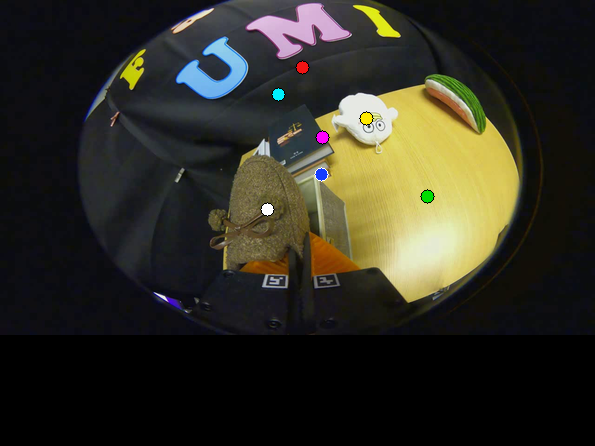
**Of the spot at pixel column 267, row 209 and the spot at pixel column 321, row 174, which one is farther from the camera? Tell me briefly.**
The spot at pixel column 321, row 174 is the farther one.

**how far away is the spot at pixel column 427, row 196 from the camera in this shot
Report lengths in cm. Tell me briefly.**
I'd say 25.8cm.

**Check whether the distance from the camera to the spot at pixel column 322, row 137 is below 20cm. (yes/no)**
no

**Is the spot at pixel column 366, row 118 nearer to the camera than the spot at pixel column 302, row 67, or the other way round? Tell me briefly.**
The spot at pixel column 366, row 118.

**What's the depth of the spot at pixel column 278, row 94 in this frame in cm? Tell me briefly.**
60.8cm or so.

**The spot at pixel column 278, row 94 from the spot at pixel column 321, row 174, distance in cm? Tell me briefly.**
Best guess: 48.2cm.

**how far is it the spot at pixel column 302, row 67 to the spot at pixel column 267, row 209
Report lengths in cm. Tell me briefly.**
roughly 66.9cm

